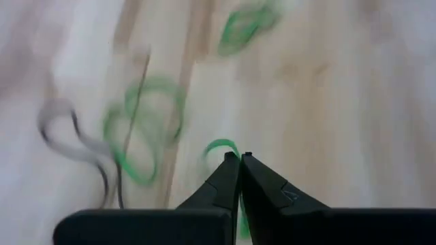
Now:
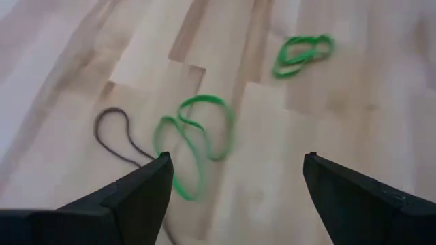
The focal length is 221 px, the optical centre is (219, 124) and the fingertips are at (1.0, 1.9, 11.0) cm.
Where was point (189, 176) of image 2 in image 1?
[143, 163]
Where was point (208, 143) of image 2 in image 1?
[159, 127]
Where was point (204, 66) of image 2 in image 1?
[149, 50]
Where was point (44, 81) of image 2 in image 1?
out of view
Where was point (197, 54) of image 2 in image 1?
[140, 37]
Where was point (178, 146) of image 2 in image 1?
[129, 136]
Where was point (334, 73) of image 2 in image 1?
[282, 40]
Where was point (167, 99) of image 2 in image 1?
[113, 88]
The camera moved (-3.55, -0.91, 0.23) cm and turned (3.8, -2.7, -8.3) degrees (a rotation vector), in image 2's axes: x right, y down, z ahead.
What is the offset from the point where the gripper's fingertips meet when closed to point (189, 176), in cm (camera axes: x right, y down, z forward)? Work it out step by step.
Same point in image 1: (143, 163)
Lens distortion: small
Without the rotation = (143, 163) rotated by (-3.8, 2.7, 8.3) degrees = (148, 167)
Shift in x = 148 - 189 = -41 px
Pixels from centre = 148 - 219 = -71 px
Depth = (focal length · move right - pixels from centre · move ahead) / shift = (221 · (-3.55) - (-71) · 0.23) / (-41) = (-784.55 - (-16.33)) / (-41) = -768.22 / (-41) = 18.7 cm
Right of the camera = (x - centre x) · depth / focal length = (189 - 219) · 18.7 / 221 = -2.5 cm
Down from the camera = (y - centre y) · depth / focal length = (176 - 124) · 18.7 / 221 = 4.4 cm
From the fingertips = (right, down, depth) - fingertips = (-2.5, 4.4, 18.7) - (1.0, 1.9, 11.0) = (-3.5, 2.5, 7.7) cm
Between the fingers? no
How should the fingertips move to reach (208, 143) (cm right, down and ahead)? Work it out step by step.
Same point in image 1: (159, 127)
Lens distortion: small
Without the rotation = (159, 127) rotated by (-3.8, 2.7, 8.3) degrees = (169, 134)
Shift in x = 169 - 208 = -39 px
Pixels from centre = 169 - 219 = -50 px
Depth = (focal length · move right - pixels from centre · move ahead) / shift = (221 · (-3.55) - (-50) · 0.23) / (-39) = (-784.55 - (-11.5)) / (-39) = -773.05 / (-39) = 19.8 cm
Right of the camera = (x - centre x) · depth / focal length = (208 - 219) · 19.8 / 221 = -1.0 cm
Down from the camera = (y - centre y) · depth / focal length = (143 - 124) · 19.8 / 221 = 1.7 cm
From the fingertips = (right, down, depth) - fingertips = (-1.0, 1.7, 19.8) - (1.0, 1.9, 11.0) = (-2.0, -0.2, 8.8) cm
Between the fingers? no
